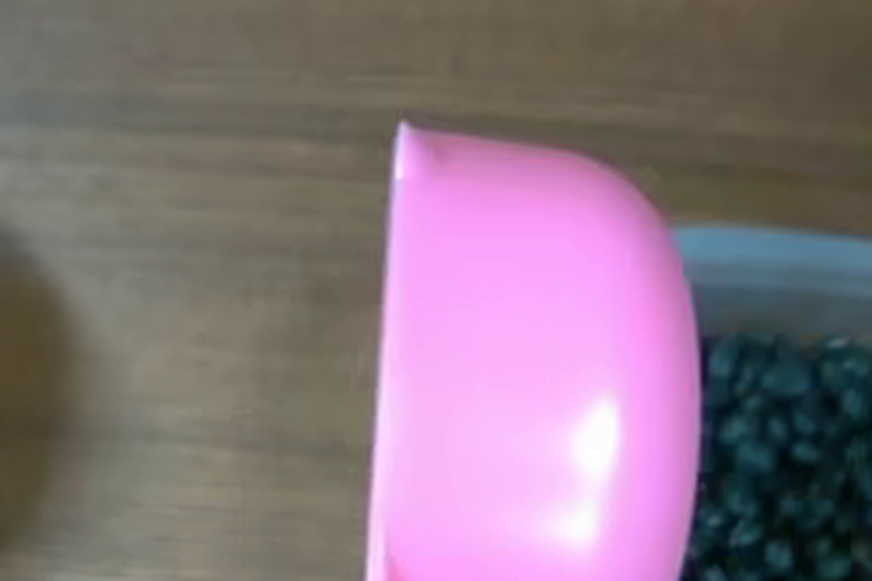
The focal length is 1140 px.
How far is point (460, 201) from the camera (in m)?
0.111
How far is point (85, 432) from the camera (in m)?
0.350
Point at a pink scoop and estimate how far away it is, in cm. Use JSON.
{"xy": [537, 330], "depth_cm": 10.7}
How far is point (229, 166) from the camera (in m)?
0.363
